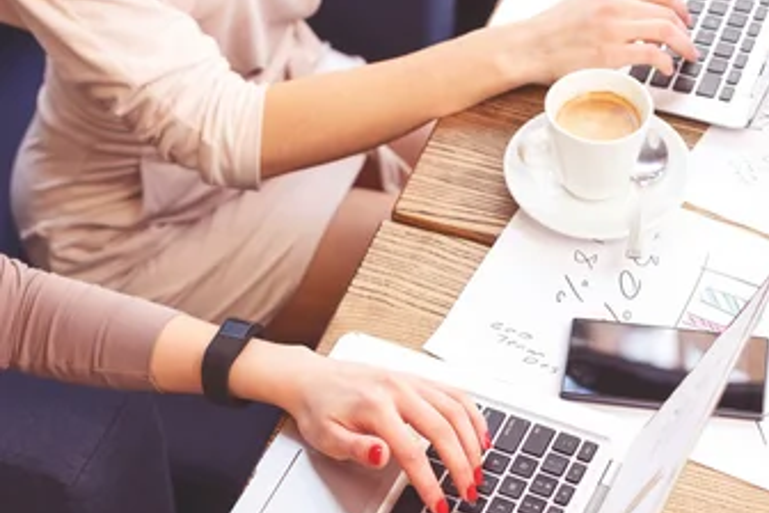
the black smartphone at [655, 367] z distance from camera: 1.36 meters
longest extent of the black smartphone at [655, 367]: 0.13 meters
